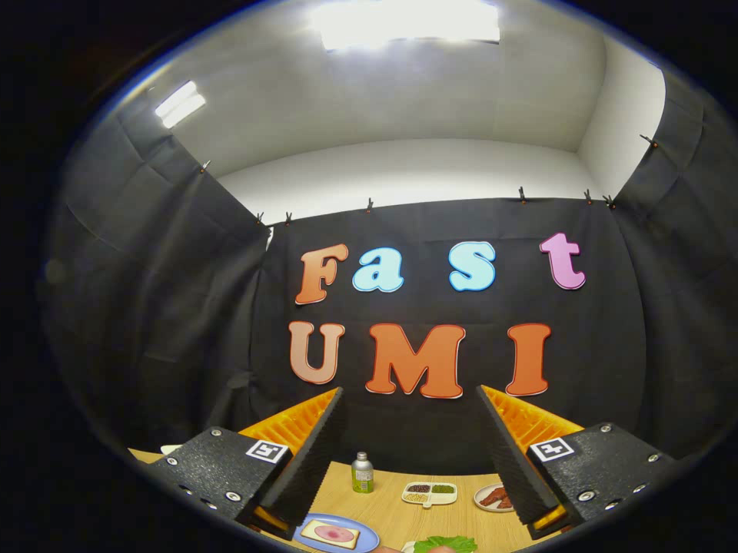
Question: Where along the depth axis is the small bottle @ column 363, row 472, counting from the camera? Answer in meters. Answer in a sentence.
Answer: Relative to the camera, the small bottle @ column 363, row 472 sits at a depth of 0.48 m.

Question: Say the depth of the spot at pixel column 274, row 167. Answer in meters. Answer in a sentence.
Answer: The camera sees the spot at pixel column 274, row 167 at a depth of 2.66 m.

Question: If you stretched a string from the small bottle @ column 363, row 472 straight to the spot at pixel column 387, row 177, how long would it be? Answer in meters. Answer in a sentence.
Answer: The estimated distance from the spot at pixel column 387, row 177 to the small bottle @ column 363, row 472 is 2.22 m.

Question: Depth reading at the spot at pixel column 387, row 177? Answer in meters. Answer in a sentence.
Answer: The spot at pixel column 387, row 177 is at a depth of 2.03 m.

